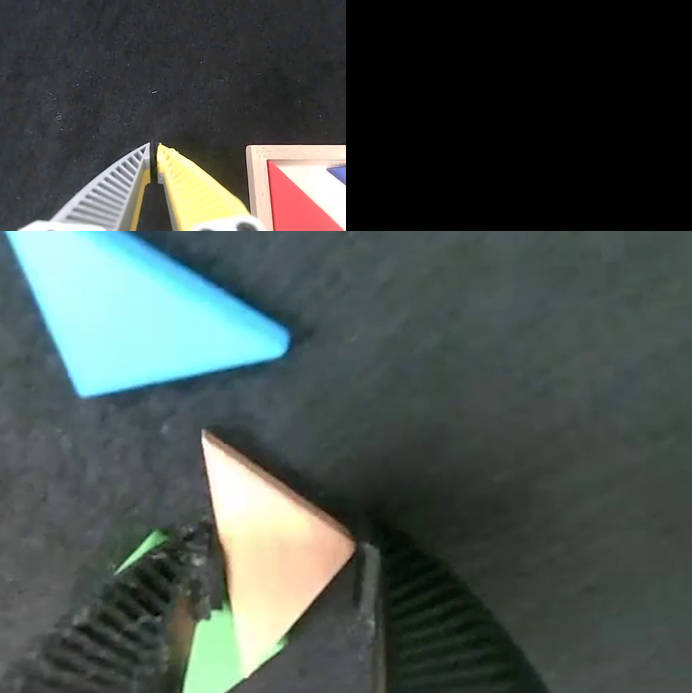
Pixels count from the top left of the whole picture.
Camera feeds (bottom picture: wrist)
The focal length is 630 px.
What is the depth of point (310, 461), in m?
0.11
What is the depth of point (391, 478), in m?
0.11
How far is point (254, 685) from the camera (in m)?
0.15
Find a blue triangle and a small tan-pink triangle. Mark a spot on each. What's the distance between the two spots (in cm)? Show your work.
Blue triangle: pixel (122, 300), depth ≈ 9.7 cm
Small tan-pink triangle: pixel (268, 536), depth ≈ 12.1 cm
Gap across the image ≈ 4.5 cm
Depth gap = 12.1 − 9.7 = 2.4 cm
Distance = √(gap across the image² + depth gap²) = √(4.5² + 2.4²) = 5.1 cm
